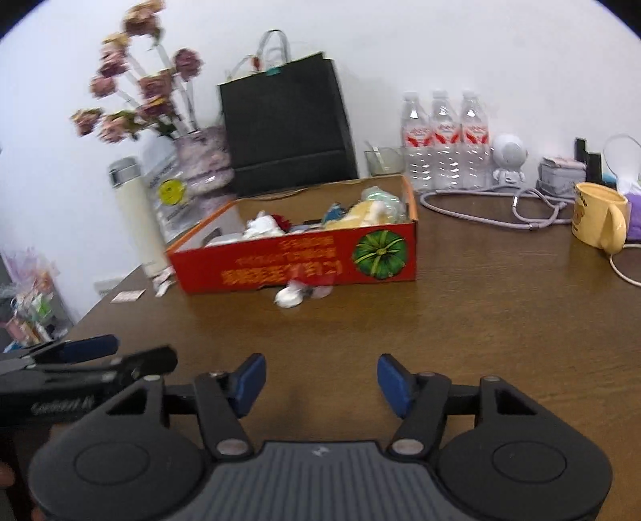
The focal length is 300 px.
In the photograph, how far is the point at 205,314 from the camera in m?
0.352

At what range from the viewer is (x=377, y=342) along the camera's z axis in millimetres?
254

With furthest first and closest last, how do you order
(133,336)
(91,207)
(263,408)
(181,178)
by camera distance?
(91,207) → (181,178) → (133,336) → (263,408)

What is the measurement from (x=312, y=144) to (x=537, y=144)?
51.8 centimetres

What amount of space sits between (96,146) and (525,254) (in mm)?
1201

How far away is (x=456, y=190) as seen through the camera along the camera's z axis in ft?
1.809

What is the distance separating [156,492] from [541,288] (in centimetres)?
34.9

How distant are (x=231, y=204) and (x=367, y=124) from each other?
0.339m

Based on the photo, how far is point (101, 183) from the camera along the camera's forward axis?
31.54 inches

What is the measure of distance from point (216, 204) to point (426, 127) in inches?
19.42

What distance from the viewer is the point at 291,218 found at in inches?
21.57

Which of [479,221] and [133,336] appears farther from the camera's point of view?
[479,221]

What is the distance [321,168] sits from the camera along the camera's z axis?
0.546m

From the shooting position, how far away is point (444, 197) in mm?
553

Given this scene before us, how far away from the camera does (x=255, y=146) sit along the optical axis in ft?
1.820

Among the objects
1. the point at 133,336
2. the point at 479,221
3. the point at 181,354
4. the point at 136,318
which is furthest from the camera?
the point at 479,221

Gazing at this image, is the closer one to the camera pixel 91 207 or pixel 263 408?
pixel 263 408

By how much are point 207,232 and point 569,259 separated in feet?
1.798

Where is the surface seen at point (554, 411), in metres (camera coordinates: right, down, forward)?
(0.163, 0.086, 0.149)

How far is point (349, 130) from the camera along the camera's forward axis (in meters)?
0.567

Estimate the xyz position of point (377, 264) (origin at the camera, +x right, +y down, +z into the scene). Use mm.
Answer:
(60, -27, 318)

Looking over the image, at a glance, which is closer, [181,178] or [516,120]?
[516,120]

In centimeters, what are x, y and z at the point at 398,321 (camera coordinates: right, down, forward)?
(7.1, 3.0, 27.1)
